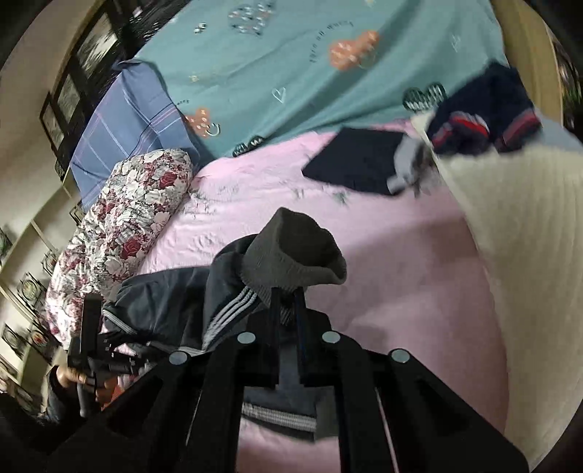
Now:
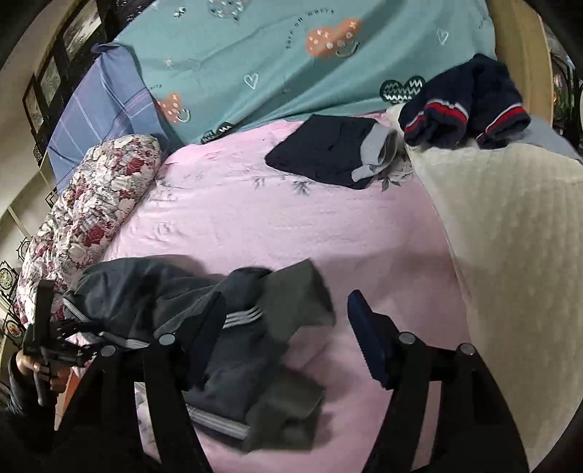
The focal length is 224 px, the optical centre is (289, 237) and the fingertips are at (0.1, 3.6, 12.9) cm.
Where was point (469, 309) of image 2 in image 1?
[496, 299]
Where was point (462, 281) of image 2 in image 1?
[489, 276]
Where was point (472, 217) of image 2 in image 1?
[495, 222]
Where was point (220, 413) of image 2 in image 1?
[287, 409]
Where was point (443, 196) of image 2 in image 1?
[470, 203]
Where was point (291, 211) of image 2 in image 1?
[334, 220]
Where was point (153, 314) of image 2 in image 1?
[203, 323]
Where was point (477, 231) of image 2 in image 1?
[499, 234]
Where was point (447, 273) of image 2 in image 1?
[476, 270]
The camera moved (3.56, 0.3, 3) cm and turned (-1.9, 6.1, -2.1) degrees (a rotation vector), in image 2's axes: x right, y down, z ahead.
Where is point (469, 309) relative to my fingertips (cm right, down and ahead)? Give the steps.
Same point in image 1: (496, 299)
Lens distortion: too large to triangulate
Depth by eye ≈ 15.9 cm
Right of the camera ≈ 17.8 cm
Down from the camera ≈ 7.2 cm
From the fingertips = (right, down, depth) − fingertips = (17.8, 7.2, 15.9) − (0.1, 3.6, 12.9) = (17.7, 3.6, 3.0) cm
Between the fingers? no
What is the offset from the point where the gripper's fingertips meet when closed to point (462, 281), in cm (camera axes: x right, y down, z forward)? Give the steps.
Same point in image 1: (489, 276)
Lens distortion: too large to triangulate
Depth by eye ≈ 18.8 cm
Right of the camera ≈ 19.0 cm
Down from the camera ≈ 4.9 cm
From the fingertips = (right, down, depth) − fingertips = (19.0, 4.9, 18.8) − (0.1, 3.6, 12.9) = (18.9, 1.3, 5.9) cm
Between the fingers? no
